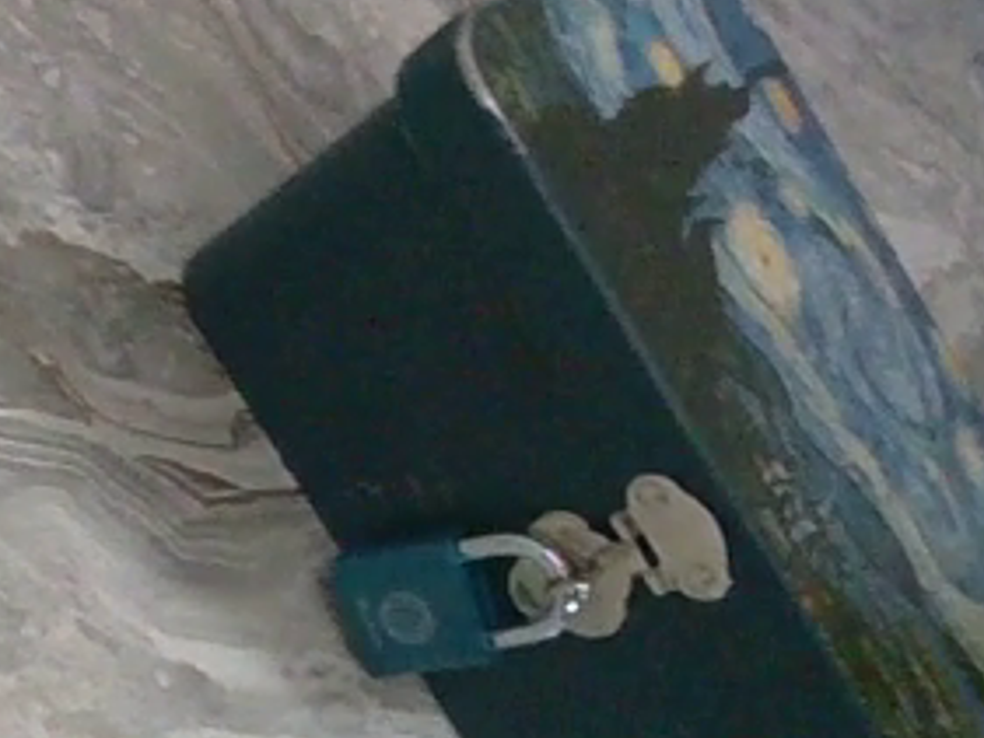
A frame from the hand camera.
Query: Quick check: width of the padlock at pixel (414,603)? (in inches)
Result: about 0.9 in
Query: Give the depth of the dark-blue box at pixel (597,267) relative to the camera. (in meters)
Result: about 0.208 m
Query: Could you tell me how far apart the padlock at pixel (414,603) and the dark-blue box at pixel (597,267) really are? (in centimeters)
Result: about 6.7 cm
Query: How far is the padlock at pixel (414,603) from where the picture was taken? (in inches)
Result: about 9.5 in
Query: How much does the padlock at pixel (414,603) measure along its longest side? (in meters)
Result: about 0.045 m
